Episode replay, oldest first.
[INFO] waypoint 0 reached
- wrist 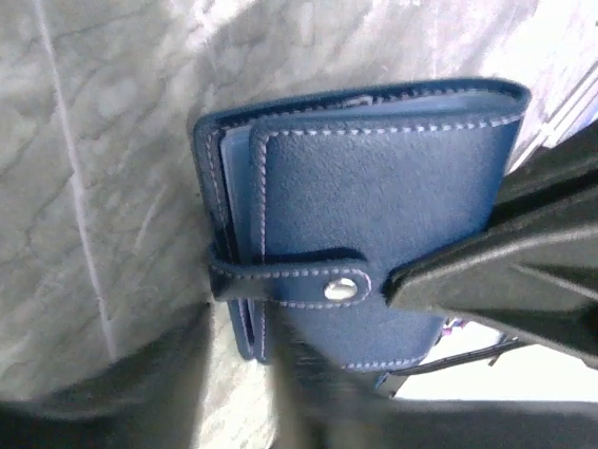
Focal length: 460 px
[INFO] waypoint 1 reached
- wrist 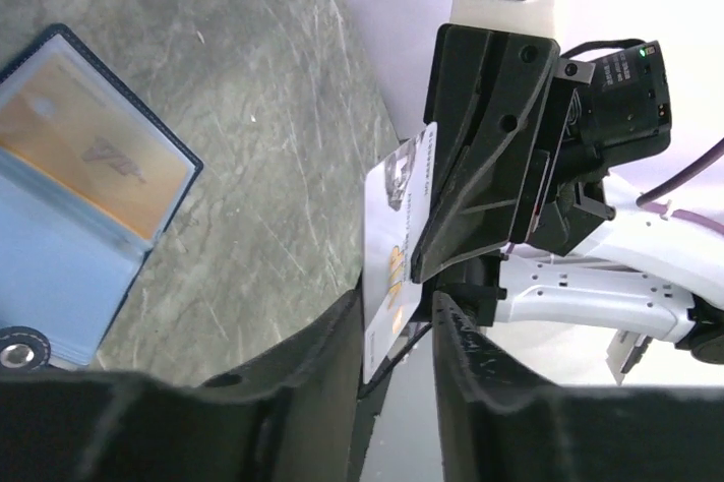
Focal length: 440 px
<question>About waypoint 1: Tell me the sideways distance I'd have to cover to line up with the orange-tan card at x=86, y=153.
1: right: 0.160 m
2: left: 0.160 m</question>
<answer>2</answer>
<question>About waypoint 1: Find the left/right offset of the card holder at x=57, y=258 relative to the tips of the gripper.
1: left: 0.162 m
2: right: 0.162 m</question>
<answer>1</answer>
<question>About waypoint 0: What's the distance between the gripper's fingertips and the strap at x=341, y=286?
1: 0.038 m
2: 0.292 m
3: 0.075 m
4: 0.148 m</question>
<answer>1</answer>
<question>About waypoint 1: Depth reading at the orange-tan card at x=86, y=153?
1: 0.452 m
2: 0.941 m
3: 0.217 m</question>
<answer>3</answer>
